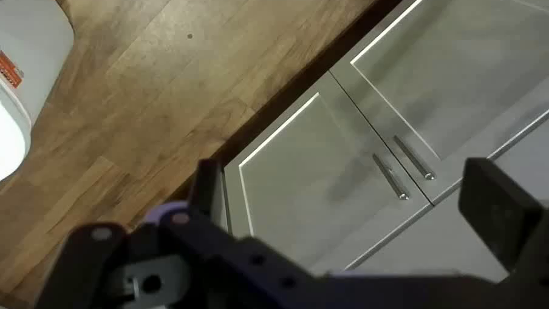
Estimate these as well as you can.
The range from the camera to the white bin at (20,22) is 0.87 m.
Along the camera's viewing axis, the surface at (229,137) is 1.41 m out.
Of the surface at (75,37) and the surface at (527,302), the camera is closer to the surface at (527,302).
